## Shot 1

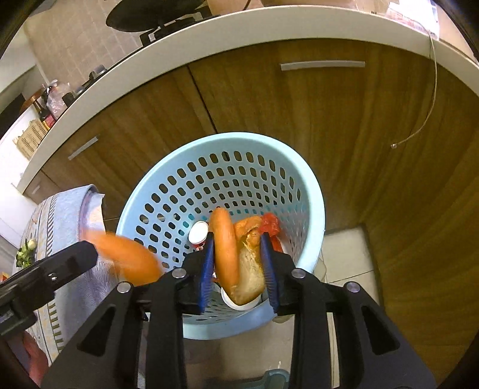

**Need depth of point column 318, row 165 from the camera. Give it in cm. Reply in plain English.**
Point column 318, row 165 sits about 38.7 cm away.

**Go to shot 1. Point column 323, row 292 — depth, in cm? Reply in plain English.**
Roughly 6.3 cm.

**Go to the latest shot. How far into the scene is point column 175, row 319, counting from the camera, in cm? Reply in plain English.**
About 5.1 cm.

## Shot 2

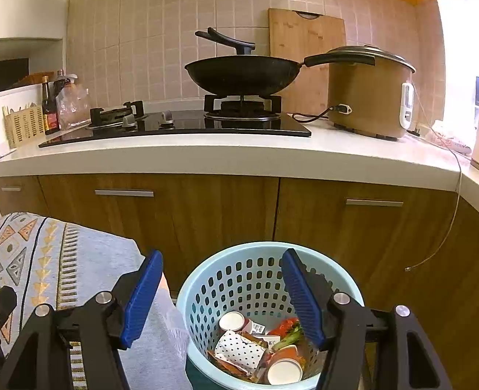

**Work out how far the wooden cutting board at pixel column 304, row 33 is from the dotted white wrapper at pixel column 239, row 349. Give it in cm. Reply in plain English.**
My estimate is 99.3 cm.

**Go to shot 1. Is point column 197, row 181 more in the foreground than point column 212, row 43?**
no

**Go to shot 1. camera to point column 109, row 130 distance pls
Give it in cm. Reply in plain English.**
Approximately 28.1 cm.

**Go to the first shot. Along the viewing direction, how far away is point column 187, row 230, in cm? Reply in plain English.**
Depth: 35.5 cm.

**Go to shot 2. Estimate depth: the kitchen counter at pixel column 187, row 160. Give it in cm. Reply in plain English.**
It's 36.2 cm away.

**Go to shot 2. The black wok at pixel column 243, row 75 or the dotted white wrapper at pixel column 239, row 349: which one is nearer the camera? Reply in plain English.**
Going with the dotted white wrapper.

